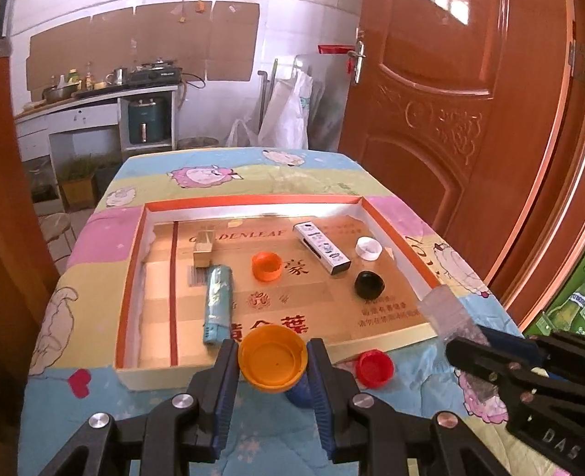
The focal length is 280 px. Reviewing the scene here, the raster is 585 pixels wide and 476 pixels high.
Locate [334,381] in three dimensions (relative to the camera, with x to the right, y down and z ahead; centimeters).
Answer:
(1.5, 4.8, 8.6)

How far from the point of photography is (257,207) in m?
0.36

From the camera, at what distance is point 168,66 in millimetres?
1287

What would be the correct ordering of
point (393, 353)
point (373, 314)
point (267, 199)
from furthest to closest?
point (267, 199), point (373, 314), point (393, 353)

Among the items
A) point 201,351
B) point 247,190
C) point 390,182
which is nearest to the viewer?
point 201,351

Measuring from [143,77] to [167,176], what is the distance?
1.24 m

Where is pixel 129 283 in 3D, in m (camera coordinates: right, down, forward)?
(-0.139, 0.035, 0.209)

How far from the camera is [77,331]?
18.2 cm

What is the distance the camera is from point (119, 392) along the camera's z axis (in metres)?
0.15

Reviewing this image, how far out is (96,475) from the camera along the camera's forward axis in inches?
1.36

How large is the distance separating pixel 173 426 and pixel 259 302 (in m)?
0.19

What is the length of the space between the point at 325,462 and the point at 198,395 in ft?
0.42

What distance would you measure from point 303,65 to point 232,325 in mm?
2216

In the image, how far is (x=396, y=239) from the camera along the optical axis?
0.33m

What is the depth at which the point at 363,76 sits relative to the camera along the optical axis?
94.5 centimetres

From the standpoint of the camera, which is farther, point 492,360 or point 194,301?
point 194,301

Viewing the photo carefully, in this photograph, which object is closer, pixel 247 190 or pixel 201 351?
pixel 201 351

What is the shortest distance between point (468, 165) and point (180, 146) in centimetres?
169.3

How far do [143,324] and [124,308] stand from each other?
0.03 m

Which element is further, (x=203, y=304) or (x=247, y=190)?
(x=247, y=190)

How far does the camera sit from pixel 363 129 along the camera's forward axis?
3.291 ft

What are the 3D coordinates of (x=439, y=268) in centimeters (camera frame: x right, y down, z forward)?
(20.1, 3.6, 34.8)

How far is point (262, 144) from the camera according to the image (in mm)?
1602
